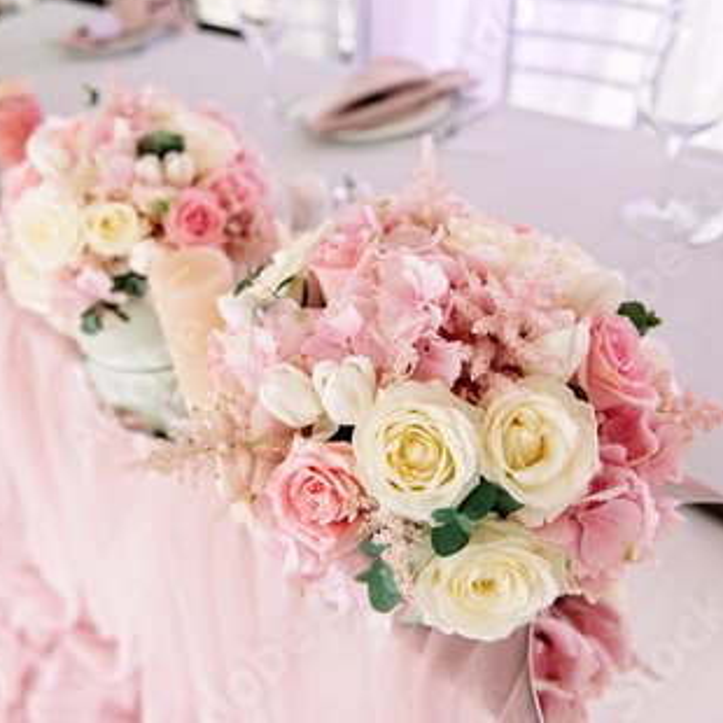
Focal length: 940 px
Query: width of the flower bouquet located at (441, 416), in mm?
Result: around 260mm
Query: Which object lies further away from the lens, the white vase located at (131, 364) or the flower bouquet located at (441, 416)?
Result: the white vase
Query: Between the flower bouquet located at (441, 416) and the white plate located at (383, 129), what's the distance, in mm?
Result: around 659mm
